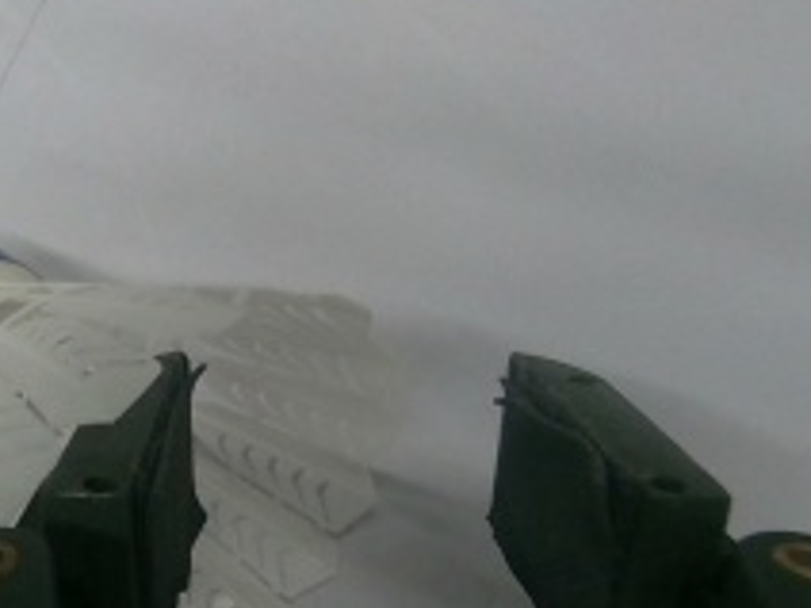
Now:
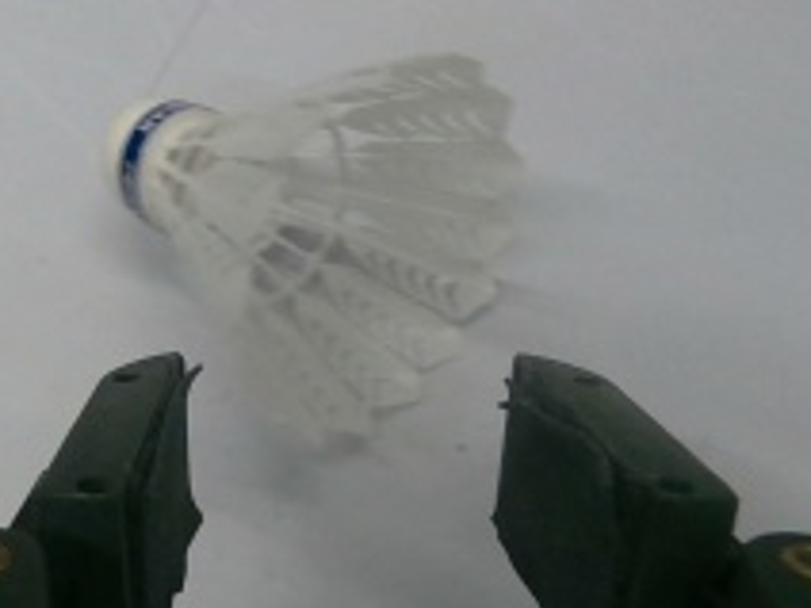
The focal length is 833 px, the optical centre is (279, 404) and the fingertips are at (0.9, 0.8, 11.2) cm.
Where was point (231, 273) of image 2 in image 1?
[15, 459]
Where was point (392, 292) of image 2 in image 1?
[250, 489]
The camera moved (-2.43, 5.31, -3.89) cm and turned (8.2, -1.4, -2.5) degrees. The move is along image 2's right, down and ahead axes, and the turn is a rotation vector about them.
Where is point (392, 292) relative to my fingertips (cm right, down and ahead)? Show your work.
Same point in image 1: (250, 489)
Lens distortion: small
Without the rotation = (250, 489) rotated by (-8.2, 1.4, 2.5) degrees = (264, 611)
Shift in y = 611 - 292 = 319 px
Pixels from centre = 611 - 404 = 207 px
Depth = (focal length × move down - pixels from centre × move ahead) / shift = (833 × 5.31 - 207 × (-3.89)) / 319 = (4423.23 - (-805.23)) / 319 = 5228.46 / 319 = 16.4 cm
Right of the camera = (x - centre x) × depth / focal length = (392 - 279) × 16.4 / 833 = 2.2 cm
Down from the camera = (y - centre y) × depth / focal length = (292 - 404) × 16.4 / 833 = -2.2 cm
From the fingertips = (right, down, depth) - fingertips = (2.2, -2.2, 16.4) - (0.9, 0.8, 11.2) = (1.3, -3.0, 5.2) cm
Between the fingers? no
